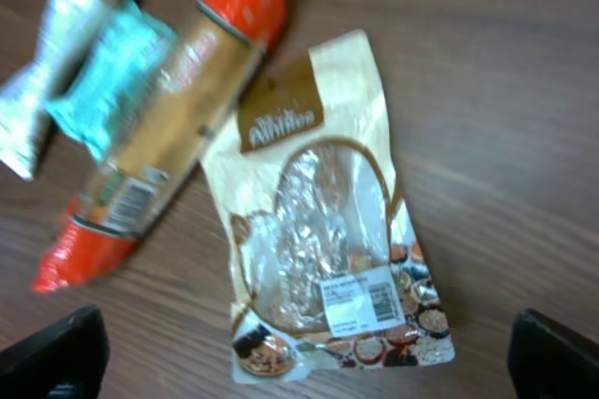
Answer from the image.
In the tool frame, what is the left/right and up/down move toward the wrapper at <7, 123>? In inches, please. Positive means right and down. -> -11.1, 1.9
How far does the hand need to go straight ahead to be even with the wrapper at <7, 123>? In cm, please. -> 30.6
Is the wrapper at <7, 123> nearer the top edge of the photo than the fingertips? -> yes
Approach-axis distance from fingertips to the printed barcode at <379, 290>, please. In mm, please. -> 154
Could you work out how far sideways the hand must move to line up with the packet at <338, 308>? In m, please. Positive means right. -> 0.020
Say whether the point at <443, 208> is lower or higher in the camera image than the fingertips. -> higher
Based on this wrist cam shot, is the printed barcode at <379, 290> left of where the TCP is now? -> no
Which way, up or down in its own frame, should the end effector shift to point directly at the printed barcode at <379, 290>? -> down
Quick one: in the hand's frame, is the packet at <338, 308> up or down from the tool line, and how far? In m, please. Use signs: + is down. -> 0.128
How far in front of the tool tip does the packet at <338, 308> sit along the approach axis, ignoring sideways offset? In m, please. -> 0.150
